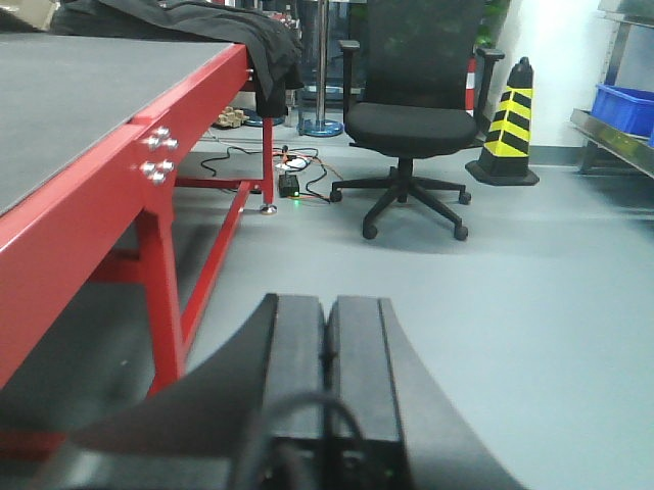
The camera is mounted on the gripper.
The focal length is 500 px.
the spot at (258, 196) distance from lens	2.42 m
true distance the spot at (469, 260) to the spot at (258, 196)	1.03 m
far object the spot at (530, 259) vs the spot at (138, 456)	The spot at (530, 259)
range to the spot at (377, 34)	2.16 m
